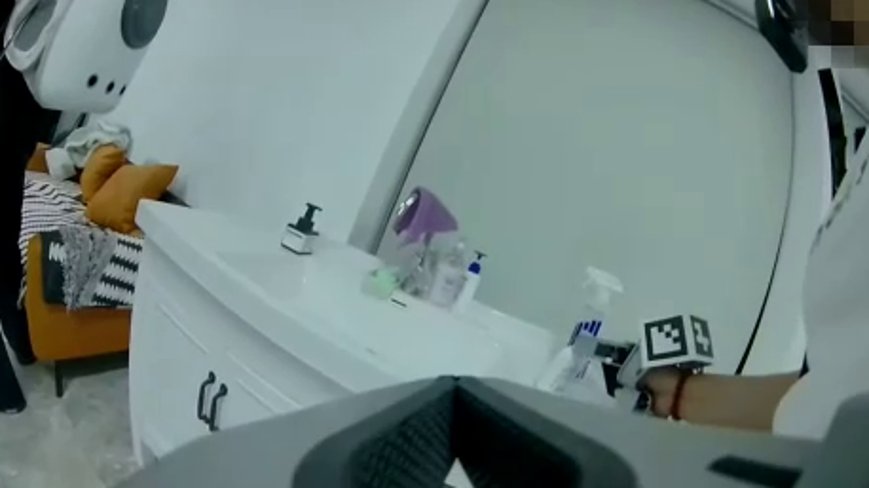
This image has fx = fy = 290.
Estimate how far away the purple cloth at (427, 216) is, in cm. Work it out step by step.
Actual size ≈ 13.9 cm
Endpoints: (401, 242), (442, 202)
Size in the image = sqrt((442 - 401)^2 + (242 - 202)^2) = 57 px
Depth = focal length * actual size / size in the image = 290 * 13.9 / 57 = 70.7 cm
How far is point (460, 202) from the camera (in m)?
1.017
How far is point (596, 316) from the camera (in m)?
0.556
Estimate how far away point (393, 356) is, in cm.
63.9
